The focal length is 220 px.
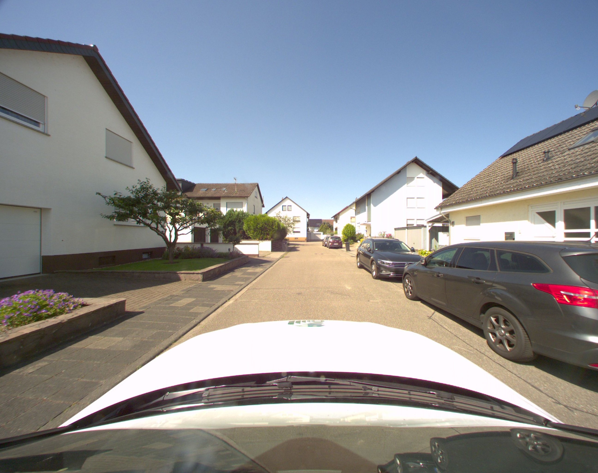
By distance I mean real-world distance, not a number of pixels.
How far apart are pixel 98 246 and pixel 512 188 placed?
56.1ft

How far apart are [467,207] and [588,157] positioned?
15.4 ft

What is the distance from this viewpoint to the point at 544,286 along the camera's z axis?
2.46m

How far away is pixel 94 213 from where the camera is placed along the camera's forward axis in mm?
8935

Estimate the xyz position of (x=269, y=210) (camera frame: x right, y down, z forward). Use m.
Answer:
(-8.46, -6.24, 56.90)

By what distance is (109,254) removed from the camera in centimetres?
960

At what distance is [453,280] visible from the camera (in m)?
3.80

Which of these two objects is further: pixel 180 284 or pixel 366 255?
pixel 366 255

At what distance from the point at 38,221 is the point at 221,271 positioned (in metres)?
5.96

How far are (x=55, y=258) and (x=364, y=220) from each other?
3269 cm

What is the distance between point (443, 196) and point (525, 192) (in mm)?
26620

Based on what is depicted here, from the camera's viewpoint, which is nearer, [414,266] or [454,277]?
[454,277]

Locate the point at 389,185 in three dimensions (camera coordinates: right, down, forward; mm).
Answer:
(11331, -6404, 29371)

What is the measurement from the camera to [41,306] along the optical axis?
3.35 metres

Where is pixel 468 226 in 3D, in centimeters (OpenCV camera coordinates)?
(934, -47, 1264)

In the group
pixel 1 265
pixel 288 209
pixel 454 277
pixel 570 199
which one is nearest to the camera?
pixel 454 277

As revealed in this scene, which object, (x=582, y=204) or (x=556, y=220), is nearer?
(x=582, y=204)

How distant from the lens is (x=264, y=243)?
22.1 metres

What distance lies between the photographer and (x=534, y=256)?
263 centimetres

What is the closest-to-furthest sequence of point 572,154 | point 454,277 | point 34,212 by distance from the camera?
1. point 454,277
2. point 34,212
3. point 572,154

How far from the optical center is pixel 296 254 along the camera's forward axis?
19.2 meters

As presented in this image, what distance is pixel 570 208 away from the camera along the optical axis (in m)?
7.76

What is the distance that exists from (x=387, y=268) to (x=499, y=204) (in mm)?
7507
